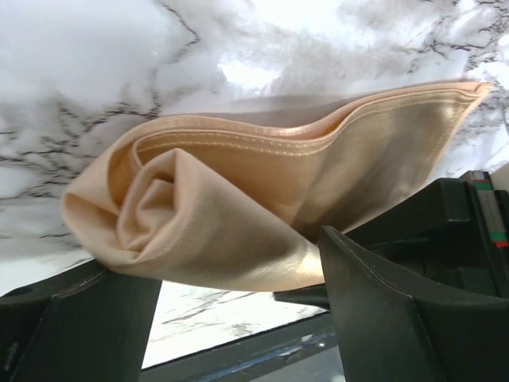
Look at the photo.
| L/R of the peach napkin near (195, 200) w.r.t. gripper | left |
